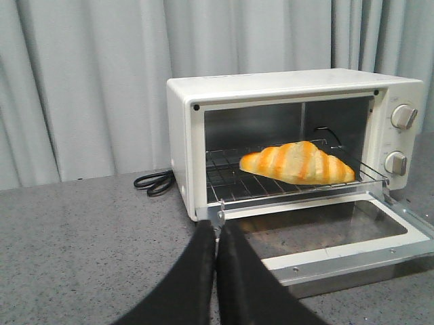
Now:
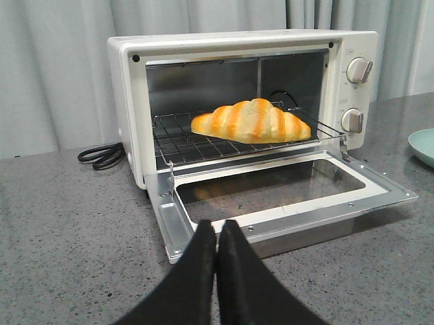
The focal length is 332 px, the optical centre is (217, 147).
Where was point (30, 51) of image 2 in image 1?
[97, 87]
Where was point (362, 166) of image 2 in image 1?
[404, 210]
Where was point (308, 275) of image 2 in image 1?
[349, 318]
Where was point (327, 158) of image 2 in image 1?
[370, 199]
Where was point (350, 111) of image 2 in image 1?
[394, 154]
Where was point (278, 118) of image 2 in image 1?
[323, 162]
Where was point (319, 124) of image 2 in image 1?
[361, 165]
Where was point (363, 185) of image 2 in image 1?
[405, 231]
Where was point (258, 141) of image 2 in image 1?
[303, 182]
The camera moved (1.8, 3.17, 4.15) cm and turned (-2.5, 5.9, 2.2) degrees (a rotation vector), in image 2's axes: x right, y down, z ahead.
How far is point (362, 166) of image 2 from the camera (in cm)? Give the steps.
Same point in image 1: (404, 210)
Lens distortion: small
With the camera's turn undone = (404, 210) rotated by (2.5, -5.9, -2.2) degrees = (362, 186)
Disparity in y = 186 - 166 = 20 px
Pixels from centre = 186 - 147 = 39 px
Depth = (focal length * move down - pixels from centre * move ahead) / disparity = (332 * 3.17 - 39 * 4.15) / 20 = (1052.44 - 161.85) / 20 = 890.59 / 20 = 44.5 cm
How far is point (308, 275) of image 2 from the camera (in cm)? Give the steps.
Same point in image 1: (349, 318)
Lens distortion: small
With the camera's turn undone = (349, 318) rotated by (2.5, -5.9, -2.2) degrees = (314, 290)
Disparity in y = 290 - 275 = 15 px
Pixels from centre = 290 - 147 = 143 px
Depth = (focal length * move down - pixels from centre * move ahead) / disparity = (332 * 3.17 - 143 * 4.15) / 15 = (1052.44 - 593.45) / 15 = 458.99 / 15 = 30.6 cm
